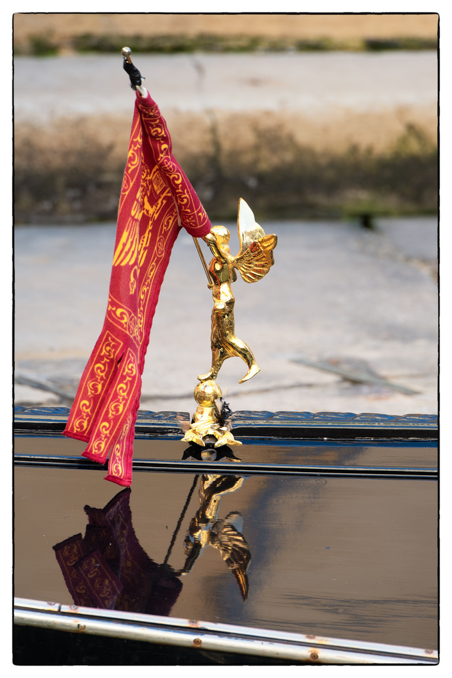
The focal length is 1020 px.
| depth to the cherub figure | 1091 mm |
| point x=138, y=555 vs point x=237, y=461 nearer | point x=138, y=555 |
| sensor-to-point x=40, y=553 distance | 943 mm |
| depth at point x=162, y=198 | 1050 mm |
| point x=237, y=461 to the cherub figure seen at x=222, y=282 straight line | 191 mm |
